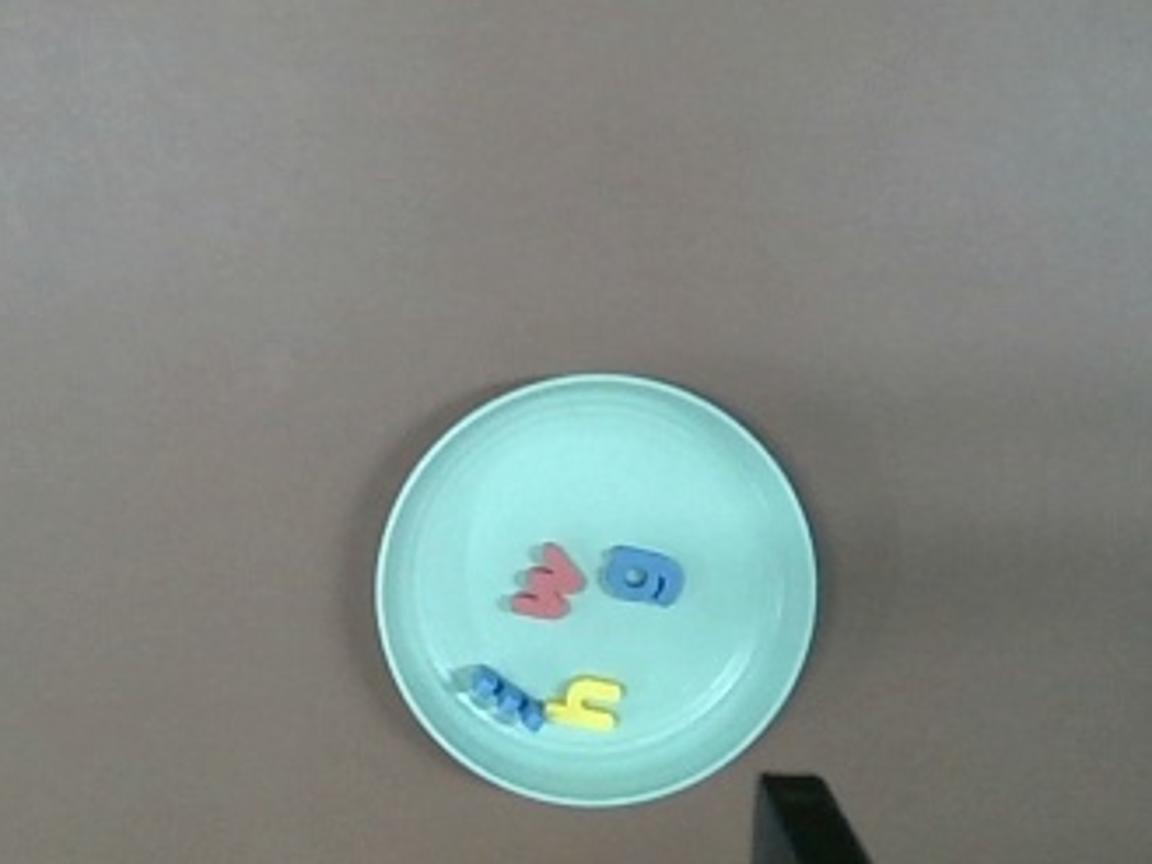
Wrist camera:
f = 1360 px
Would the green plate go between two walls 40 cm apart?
Yes.
